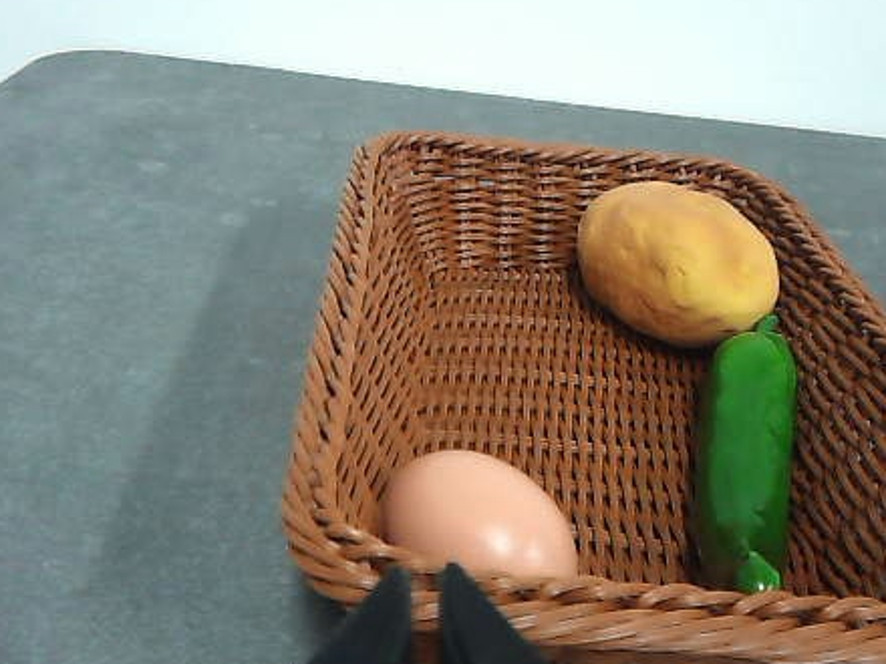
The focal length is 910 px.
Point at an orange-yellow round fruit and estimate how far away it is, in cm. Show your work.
Pixel: (673, 260)
Edge pixels: (578, 239), (776, 292)
Size in the image = sqrt((776 - 578)**2 + (292 - 239)**2) = 205 px
Physical size ~ 8.4 cm
Distance = focal length * physical size / size in the image = 910 * 8.4 / 205 = 37.3 cm
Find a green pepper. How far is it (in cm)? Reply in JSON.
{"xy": [748, 397], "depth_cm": 31.2}
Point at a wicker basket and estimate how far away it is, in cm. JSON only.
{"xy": [462, 337], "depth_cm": 38.4}
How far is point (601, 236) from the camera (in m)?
0.384
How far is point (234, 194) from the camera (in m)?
0.510
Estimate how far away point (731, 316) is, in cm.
35.0
